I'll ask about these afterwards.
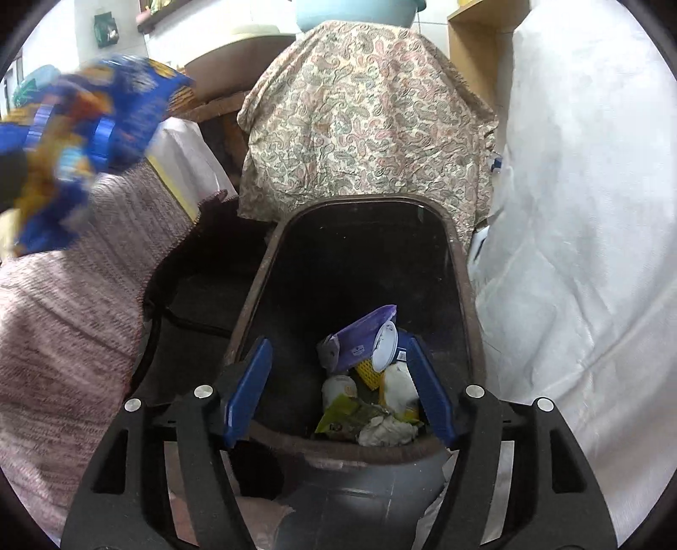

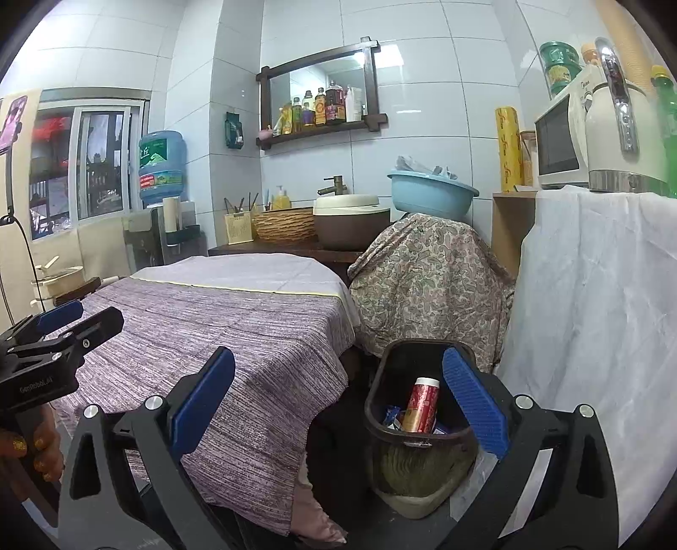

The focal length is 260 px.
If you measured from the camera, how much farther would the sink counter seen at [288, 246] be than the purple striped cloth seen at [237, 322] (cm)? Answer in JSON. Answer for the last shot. {"result_cm": 63.4}
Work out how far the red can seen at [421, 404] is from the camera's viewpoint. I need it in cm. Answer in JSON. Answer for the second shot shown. {"result_cm": 53.4}
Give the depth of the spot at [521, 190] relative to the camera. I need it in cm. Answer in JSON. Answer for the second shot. {"result_cm": 62.3}
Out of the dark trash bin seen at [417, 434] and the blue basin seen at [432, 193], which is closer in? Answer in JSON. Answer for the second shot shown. {"result": "dark trash bin"}
